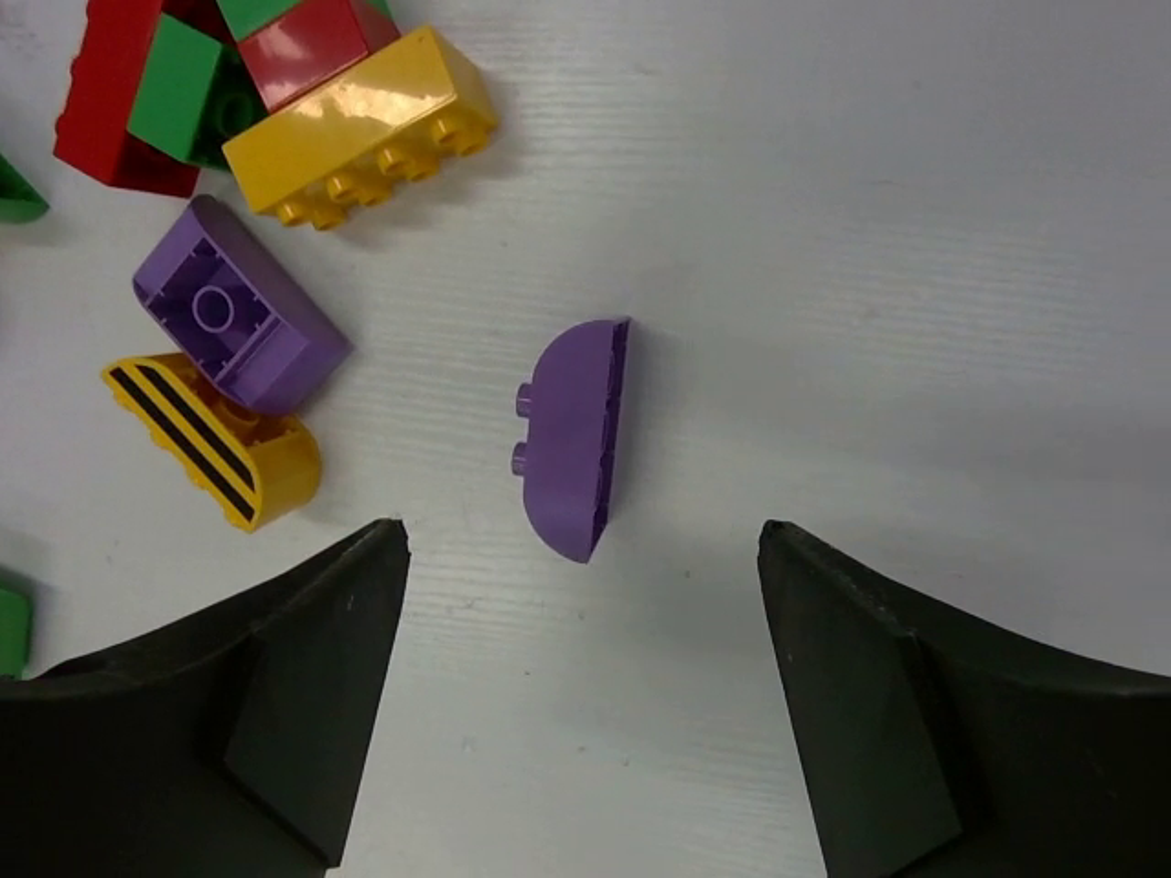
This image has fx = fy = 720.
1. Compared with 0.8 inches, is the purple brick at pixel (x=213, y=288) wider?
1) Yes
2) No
1)
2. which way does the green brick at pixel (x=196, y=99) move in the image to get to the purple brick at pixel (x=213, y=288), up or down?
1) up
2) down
2)
